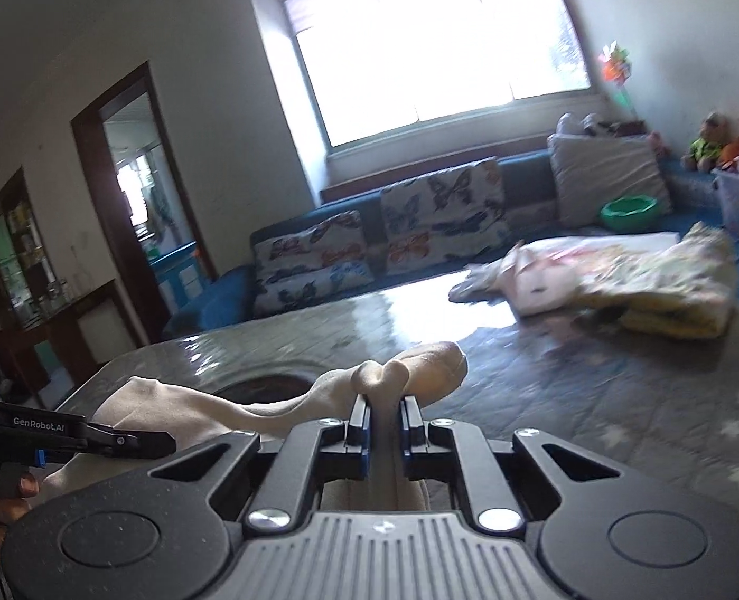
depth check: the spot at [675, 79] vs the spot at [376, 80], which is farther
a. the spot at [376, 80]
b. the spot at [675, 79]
a
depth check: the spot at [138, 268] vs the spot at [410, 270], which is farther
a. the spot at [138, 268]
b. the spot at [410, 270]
a
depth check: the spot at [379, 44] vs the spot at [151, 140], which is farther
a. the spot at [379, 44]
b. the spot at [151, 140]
b
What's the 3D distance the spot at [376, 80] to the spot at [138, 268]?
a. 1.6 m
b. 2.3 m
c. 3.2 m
b
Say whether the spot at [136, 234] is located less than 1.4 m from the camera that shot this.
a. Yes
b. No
b
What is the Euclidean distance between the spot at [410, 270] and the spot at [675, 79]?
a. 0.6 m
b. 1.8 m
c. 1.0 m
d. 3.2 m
b
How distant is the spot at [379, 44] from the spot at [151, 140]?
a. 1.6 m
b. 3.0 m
b
